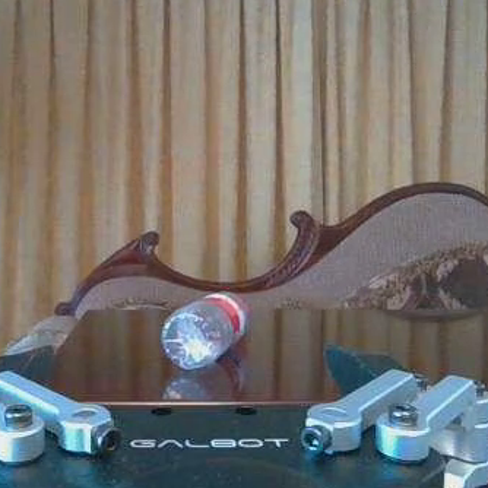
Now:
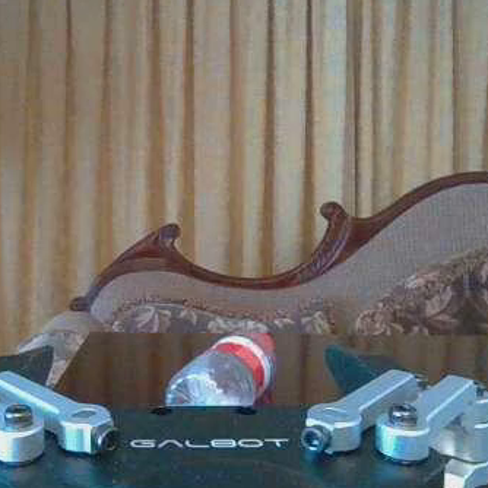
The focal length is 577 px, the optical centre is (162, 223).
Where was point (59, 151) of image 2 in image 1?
[42, 165]
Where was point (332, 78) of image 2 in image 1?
[300, 97]
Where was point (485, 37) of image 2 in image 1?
[439, 60]
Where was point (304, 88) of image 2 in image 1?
[274, 106]
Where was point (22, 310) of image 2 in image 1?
[6, 319]
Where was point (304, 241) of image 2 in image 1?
[276, 248]
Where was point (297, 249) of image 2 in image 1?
[269, 254]
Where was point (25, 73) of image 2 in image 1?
[10, 91]
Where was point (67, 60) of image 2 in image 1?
[51, 79]
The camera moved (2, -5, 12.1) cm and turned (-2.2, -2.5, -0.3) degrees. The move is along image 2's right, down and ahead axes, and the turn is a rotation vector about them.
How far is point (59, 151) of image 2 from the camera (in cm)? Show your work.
In image 1: (42, 165)
Lens distortion: small
With the camera's turn undone = (42, 165) rotated by (2.2, 2.5, 0.3) degrees = (68, 143)
Shift in x = 68 − 59 = 9 px, too small to triangulate
Depth ≈ 250.5 cm
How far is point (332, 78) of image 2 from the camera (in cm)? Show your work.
In image 1: (300, 97)
Lens distortion: small
With the camera's turn undone = (300, 97) rotated by (2.2, 2.5, 0.3) degrees = (329, 73)
Shift in y = 73 − 78 = -5 px, too small to triangulate
Depth ≈ 241.1 cm
